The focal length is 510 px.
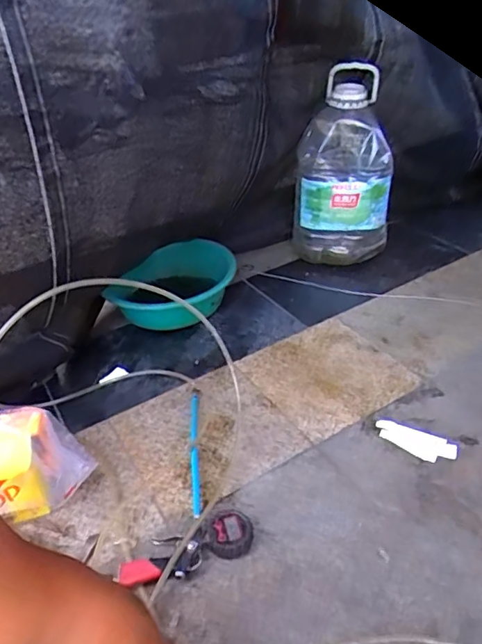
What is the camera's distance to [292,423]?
1.019 m

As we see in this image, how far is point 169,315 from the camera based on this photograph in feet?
3.979

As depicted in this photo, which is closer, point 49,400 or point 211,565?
point 211,565

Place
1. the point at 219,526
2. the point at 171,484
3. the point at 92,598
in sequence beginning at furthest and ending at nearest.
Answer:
the point at 171,484 > the point at 219,526 > the point at 92,598

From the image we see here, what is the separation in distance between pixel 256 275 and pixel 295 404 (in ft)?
1.716

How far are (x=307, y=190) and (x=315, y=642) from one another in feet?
3.476

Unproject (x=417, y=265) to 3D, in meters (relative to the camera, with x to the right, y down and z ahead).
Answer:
(0.503, -0.161, 1.457)

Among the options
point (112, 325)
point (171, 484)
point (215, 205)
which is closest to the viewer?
point (171, 484)

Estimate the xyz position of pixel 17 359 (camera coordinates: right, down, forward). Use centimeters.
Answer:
(-44.6, 7.4, 102.0)

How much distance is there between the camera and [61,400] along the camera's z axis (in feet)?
3.579

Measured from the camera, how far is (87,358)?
4.059ft

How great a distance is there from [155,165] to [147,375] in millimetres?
460

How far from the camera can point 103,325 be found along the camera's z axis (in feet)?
4.261

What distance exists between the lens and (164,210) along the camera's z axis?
102.8cm

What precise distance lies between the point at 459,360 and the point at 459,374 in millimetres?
58

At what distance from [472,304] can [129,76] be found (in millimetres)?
1646

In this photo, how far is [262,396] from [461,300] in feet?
2.101

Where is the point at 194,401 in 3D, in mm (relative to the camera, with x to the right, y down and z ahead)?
(-97, 166, 1070)

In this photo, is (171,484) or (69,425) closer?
(171,484)

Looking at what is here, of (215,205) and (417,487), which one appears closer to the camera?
(417,487)

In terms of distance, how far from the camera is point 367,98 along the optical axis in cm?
141.7

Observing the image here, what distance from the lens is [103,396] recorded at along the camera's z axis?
111.0 cm

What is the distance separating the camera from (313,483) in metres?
0.879
